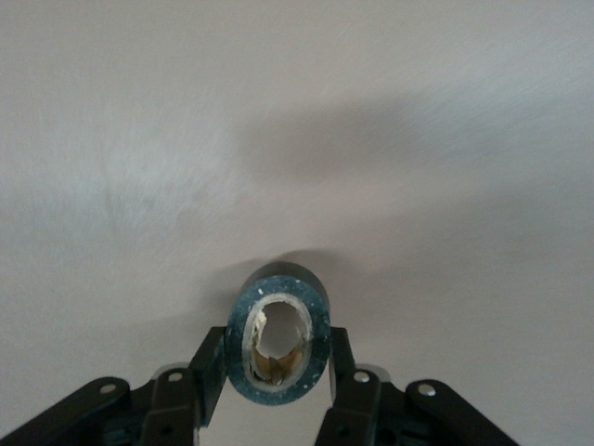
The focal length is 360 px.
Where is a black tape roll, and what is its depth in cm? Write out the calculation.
Pixel: (266, 381)
Opposite edges: (277, 262), (277, 404)
Size in pixels = 404 - 262 = 142 px
True size ~ 6.0 cm
Distance from the camera = focal length * true size / size in pixels = 360 * 6.0 / 142 = 15.2 cm
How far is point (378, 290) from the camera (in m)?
0.184
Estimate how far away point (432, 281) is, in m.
0.184
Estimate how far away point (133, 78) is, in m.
0.163
